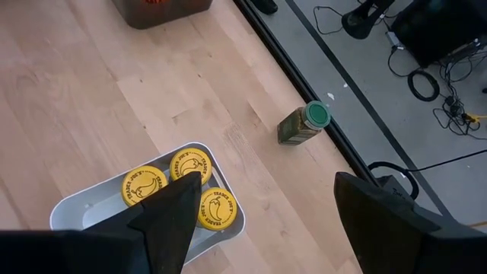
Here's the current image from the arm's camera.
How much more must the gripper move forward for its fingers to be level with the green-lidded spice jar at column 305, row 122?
roughly 27.0 cm
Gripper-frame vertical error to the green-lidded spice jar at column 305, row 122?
down by 5.5 cm
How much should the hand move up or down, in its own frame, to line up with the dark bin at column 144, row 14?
up by 10.9 cm
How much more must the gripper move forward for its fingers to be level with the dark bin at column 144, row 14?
roughly 37.7 cm
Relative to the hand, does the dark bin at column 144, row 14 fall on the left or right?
left
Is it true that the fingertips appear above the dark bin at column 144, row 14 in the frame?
no
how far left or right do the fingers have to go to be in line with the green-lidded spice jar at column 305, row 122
right by 8.2 cm
